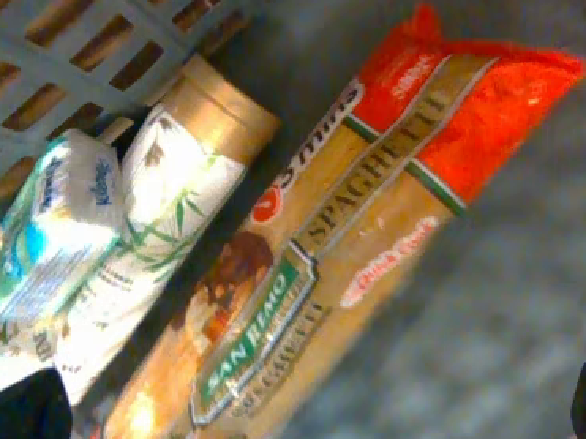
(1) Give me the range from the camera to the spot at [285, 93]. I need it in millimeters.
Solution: The depth is 257 mm.
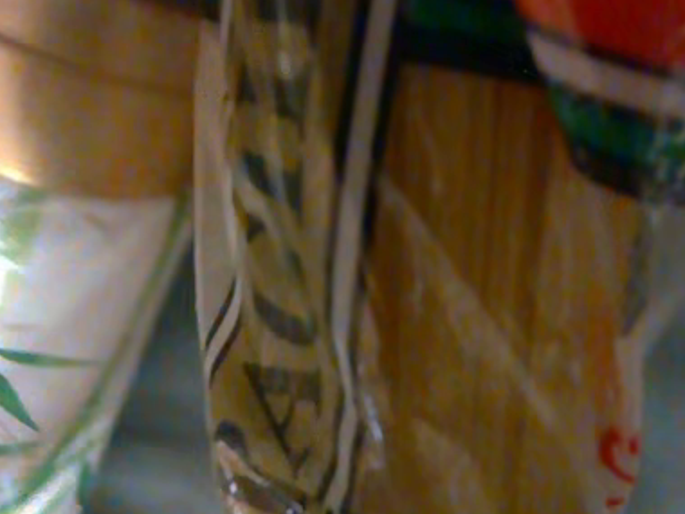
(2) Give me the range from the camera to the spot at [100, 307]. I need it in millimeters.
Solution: The depth is 84 mm.
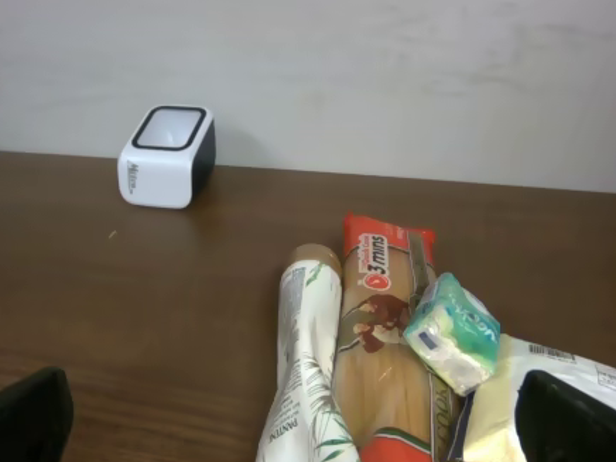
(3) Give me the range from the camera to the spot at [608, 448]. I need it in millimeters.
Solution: The depth is 71 mm.
